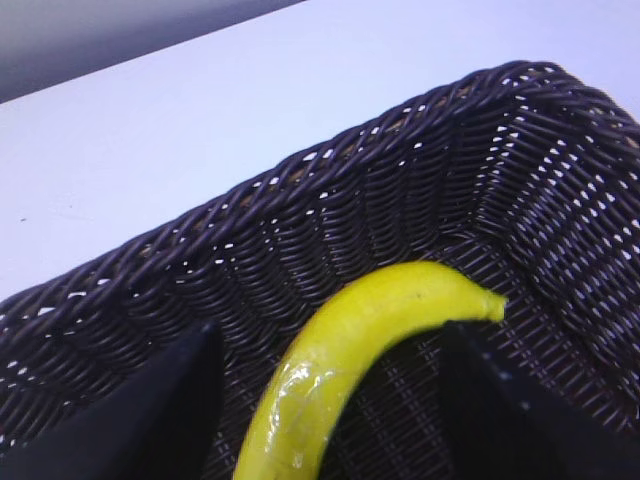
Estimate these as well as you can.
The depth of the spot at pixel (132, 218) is 0.298 meters.
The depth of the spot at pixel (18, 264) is 0.286 meters.
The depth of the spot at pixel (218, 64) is 0.346 meters.
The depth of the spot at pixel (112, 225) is 0.297 meters.
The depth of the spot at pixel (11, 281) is 0.280 meters.
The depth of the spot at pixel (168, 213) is 0.299 meters.
